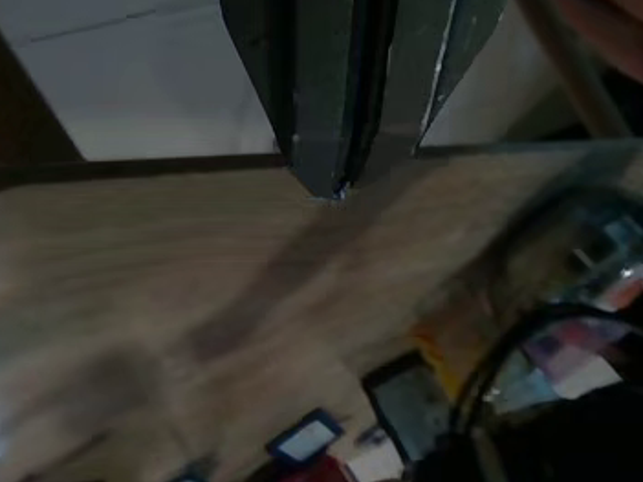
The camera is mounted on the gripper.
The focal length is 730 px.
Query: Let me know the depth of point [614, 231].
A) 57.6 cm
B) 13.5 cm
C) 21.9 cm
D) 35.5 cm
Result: A)
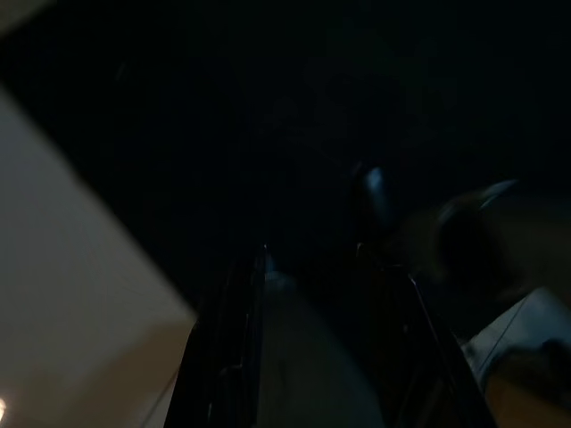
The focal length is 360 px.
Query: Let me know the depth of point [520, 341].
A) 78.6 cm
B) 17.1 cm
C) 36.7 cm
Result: A)
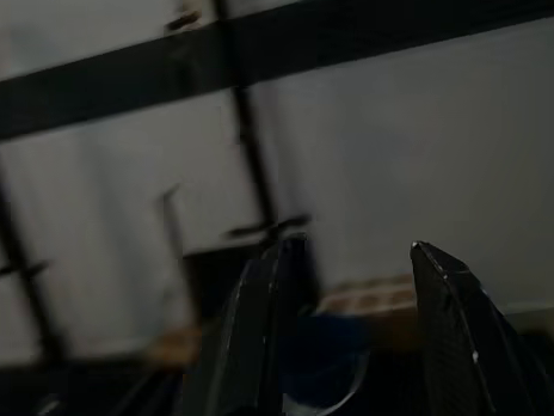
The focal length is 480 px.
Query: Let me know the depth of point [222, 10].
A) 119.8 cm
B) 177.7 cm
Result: A)
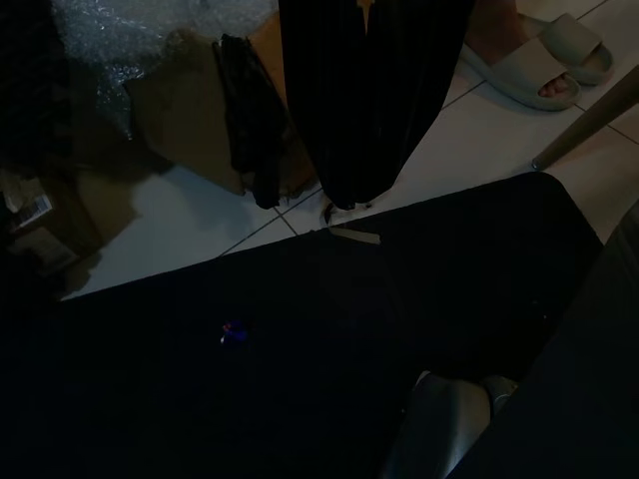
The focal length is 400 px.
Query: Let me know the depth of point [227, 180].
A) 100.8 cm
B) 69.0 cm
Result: B)
